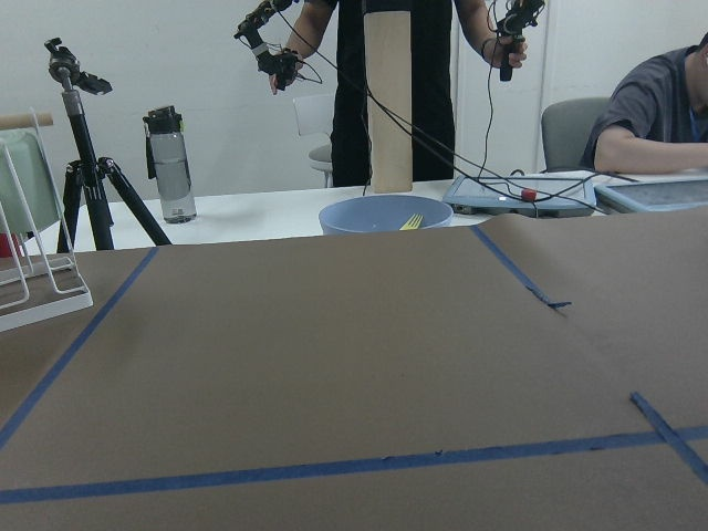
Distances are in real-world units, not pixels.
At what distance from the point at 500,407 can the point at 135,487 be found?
0.220 meters

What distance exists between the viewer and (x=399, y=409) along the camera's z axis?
330 millimetres

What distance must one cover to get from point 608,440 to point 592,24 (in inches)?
101.87

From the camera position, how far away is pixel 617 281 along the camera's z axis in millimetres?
491

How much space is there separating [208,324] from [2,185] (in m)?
0.227

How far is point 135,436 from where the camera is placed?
317mm

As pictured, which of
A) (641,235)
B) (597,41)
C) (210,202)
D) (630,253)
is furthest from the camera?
(597,41)

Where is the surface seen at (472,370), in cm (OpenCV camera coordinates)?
(8.4, 7.3, 36.8)

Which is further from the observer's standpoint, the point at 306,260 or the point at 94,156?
the point at 94,156

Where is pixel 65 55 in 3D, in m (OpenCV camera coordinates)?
(-0.399, -0.294, 0.708)

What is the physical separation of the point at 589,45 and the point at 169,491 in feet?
8.867

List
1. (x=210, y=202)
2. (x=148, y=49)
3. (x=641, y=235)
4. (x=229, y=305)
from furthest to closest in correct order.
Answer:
(x=148, y=49)
(x=210, y=202)
(x=641, y=235)
(x=229, y=305)

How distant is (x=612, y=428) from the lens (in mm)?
305

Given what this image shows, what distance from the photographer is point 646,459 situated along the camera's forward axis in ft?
0.921

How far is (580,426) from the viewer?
0.308m

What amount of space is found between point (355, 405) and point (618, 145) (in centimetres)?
122.0

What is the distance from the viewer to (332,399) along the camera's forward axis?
343 millimetres

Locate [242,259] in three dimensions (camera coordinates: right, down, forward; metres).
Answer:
(-0.128, -0.011, 0.591)

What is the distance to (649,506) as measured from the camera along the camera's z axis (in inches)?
9.94

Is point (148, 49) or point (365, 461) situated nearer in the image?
point (365, 461)

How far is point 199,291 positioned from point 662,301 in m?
0.428

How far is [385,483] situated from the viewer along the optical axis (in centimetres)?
27.4

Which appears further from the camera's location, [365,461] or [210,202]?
[210,202]
